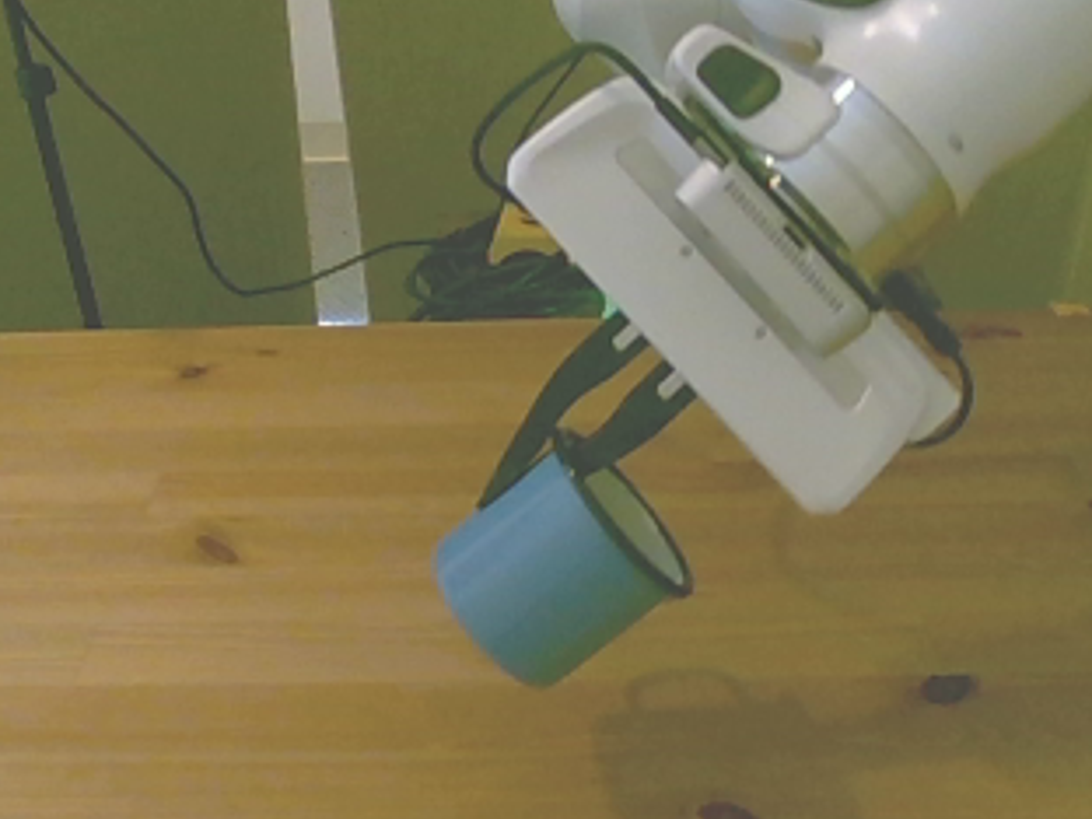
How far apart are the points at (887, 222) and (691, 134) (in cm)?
8.4
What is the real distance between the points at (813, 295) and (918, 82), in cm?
9.1
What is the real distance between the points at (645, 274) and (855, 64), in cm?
11.5
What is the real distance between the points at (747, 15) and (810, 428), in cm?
18.6
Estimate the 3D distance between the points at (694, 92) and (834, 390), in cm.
13.2
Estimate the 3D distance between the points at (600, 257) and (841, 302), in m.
0.099
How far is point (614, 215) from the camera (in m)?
0.562
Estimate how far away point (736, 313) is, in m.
0.562
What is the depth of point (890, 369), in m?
0.558
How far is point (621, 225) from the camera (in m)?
0.562
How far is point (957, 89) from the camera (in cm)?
52.7
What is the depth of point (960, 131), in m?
0.531
